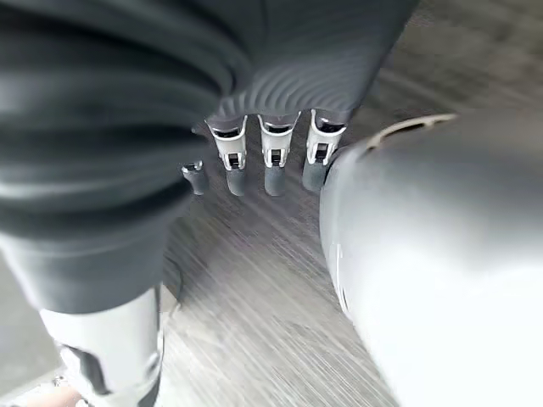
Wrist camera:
What's the distance from my viewpoint to the spot at pixel (473, 264)? (in inches) Answer: 4.2 inches
Could you work out the distance between the spot at pixel (325, 105) and the spot at pixel (159, 127)? (in inches) Answer: 2.6 inches
What is the distance between the spot at pixel (187, 197) and the spot at pixel (56, 336), measured point to point? (in inches) Answer: 1.8 inches
Compute the depth of the spot at pixel (187, 197) in camera coordinates. (in inches) Answer: 2.8 inches
i need the depth for the spot at pixel (97, 358)
(in inches) Answer: 2.5 inches
From the viewpoint of this shot, is the spot at pixel (56, 336) under 6 inches away? Answer yes or no. Answer: yes
Report the depth value at the spot at pixel (310, 161). (in inches) Answer: 7.7 inches
Give me the range from the camera to the spot at pixel (159, 127). (in inches) Answer: 2.4 inches
